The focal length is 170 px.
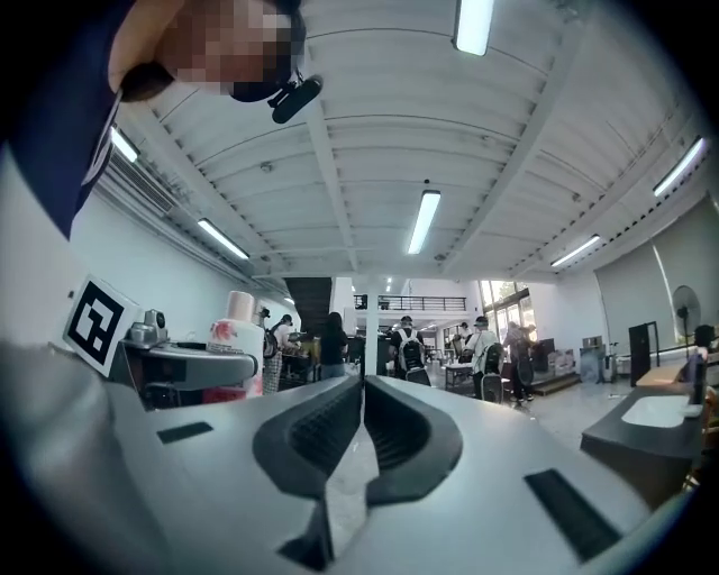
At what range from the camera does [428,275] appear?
3.717 m

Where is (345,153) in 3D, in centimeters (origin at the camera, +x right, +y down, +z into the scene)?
(-15.2, -143.9, 153.5)

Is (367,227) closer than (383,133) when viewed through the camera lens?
No

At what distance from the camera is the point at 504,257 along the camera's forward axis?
311.4 cm

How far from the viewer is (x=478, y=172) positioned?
153.7 cm

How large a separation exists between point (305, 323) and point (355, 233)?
3.952 meters

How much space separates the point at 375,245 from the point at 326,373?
7.868ft

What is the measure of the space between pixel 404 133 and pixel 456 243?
218.3 cm

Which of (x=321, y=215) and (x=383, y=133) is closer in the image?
(x=383, y=133)

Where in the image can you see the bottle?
(236,344)

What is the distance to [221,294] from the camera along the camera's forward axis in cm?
376.4

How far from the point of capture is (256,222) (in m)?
2.630

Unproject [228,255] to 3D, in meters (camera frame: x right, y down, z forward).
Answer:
(-3.252, -0.802, 3.571)

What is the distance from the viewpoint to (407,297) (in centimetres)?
509.5

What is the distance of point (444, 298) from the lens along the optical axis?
4.989 metres

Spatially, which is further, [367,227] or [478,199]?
[367,227]

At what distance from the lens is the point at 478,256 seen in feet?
10.549

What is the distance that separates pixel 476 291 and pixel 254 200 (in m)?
6.308
